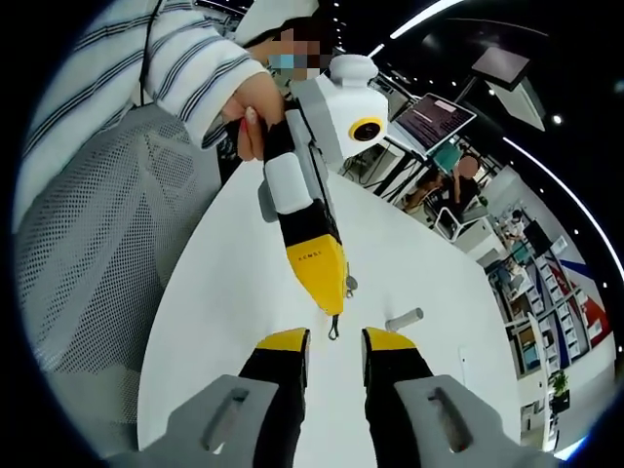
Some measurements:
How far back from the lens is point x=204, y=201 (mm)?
282 mm

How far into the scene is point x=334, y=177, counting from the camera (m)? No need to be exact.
0.53 m

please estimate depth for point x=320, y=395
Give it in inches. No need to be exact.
7 in

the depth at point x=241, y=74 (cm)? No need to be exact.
11 cm

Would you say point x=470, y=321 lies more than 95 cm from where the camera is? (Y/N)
N

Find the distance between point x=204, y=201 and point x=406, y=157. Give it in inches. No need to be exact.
30 in

